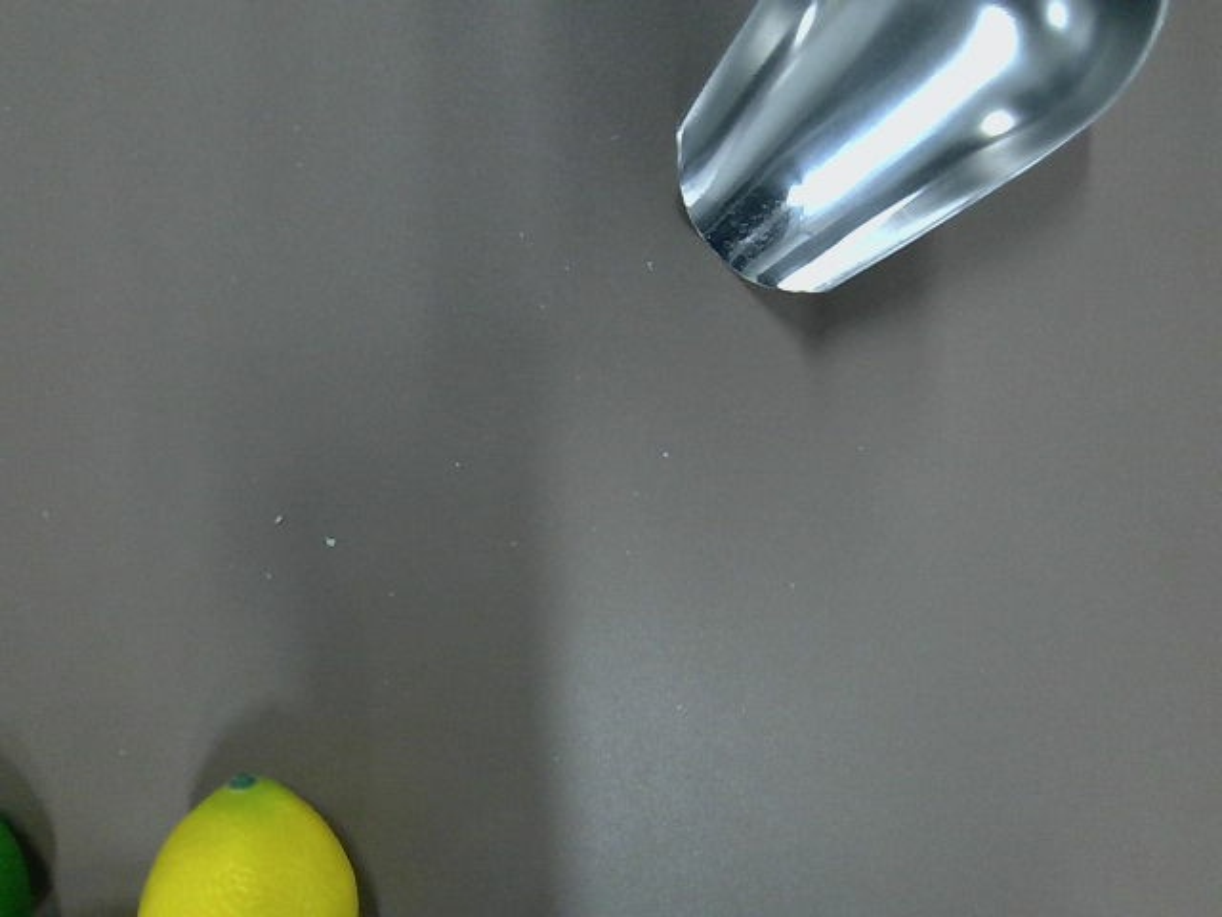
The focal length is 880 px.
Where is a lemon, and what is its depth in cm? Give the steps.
Location: (252, 851)
Opposite edges: (165, 845), (340, 845)
Size in pixels = 340 - 165 = 175 px
Real size: about 5.3 cm
Distance from the camera = focal length * real size / size in pixels = 880 * 5.3 / 175 = 26.7 cm
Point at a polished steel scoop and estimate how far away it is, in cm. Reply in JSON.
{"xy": [850, 123], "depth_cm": 26.9}
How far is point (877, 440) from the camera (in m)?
0.298
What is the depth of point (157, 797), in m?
0.319
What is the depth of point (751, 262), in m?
0.289
